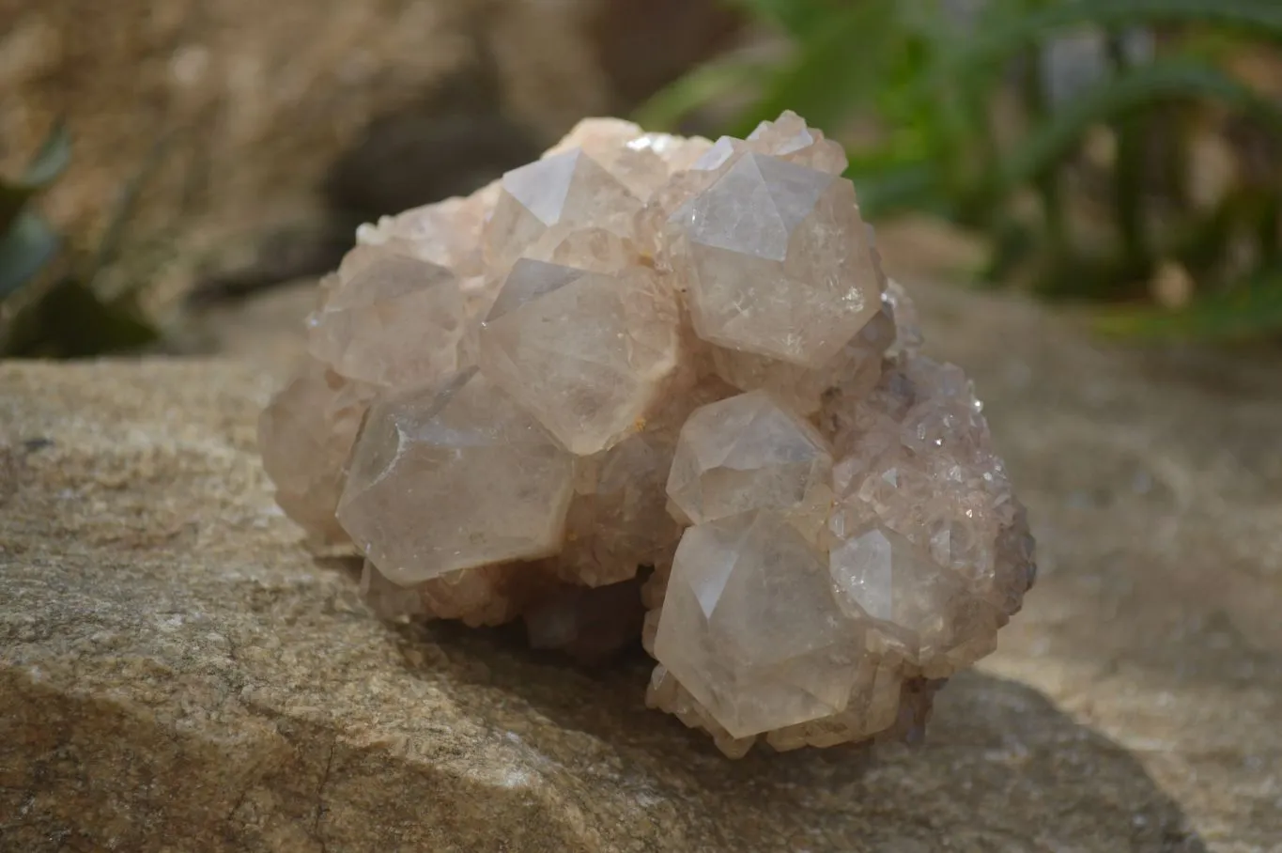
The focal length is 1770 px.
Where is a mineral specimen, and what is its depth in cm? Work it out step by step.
Position in the image: (664, 434)
Edge pixels: (325, 292), (1023, 588)
Span in the image = √((1023 - 325)² + (588 - 292)²) = 758 px
Actual span ≈ 11.0 cm
Depth = focal length × actual span / span in the image = 1770 × 11.0 / 758 = 25.7 cm
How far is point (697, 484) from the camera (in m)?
0.251
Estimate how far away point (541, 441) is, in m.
0.257
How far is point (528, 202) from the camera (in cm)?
27.0
